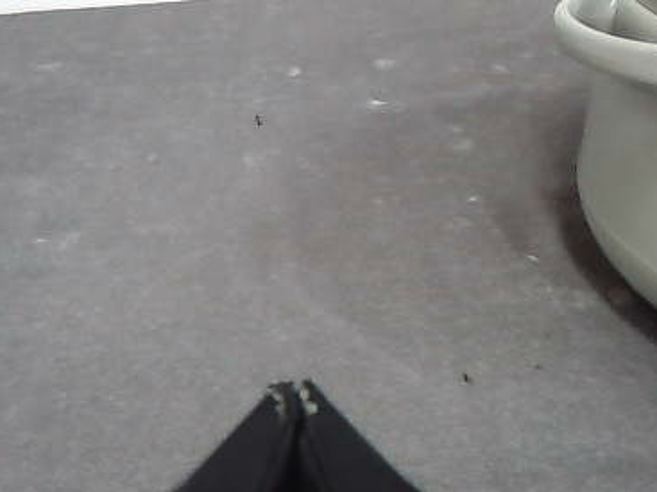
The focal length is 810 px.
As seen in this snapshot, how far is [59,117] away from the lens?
21.13 inches

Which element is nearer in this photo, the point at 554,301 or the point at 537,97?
the point at 554,301

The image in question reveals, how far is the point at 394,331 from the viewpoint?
338 mm

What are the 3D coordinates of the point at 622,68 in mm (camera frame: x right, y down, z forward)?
(91, -55, 256)

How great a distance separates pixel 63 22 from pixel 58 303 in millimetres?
424

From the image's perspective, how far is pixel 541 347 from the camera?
32.7 centimetres

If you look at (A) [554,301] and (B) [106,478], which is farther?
(A) [554,301]

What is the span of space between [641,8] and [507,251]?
0.131m

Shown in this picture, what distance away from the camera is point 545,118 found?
0.499 meters

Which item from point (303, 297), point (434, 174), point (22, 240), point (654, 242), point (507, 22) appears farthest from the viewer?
point (507, 22)

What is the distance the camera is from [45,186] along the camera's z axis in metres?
0.455

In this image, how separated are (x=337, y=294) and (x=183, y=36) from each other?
375 millimetres

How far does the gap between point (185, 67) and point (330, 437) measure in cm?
53.0

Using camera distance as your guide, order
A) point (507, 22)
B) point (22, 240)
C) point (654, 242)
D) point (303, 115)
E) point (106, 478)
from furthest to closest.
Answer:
1. point (507, 22)
2. point (303, 115)
3. point (22, 240)
4. point (654, 242)
5. point (106, 478)

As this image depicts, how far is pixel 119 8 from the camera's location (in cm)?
73.2

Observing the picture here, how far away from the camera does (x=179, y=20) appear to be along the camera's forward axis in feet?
2.278

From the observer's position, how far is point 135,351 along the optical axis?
1.091ft

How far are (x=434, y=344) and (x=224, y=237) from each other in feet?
0.418

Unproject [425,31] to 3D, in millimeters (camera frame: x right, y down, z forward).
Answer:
(76, -169, 642)

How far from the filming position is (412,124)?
50.2 cm

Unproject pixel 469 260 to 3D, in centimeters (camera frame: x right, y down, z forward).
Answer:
(6.5, 0.7, 38.0)

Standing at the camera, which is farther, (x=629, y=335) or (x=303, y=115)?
(x=303, y=115)

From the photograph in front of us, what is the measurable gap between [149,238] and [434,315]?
5.93 inches
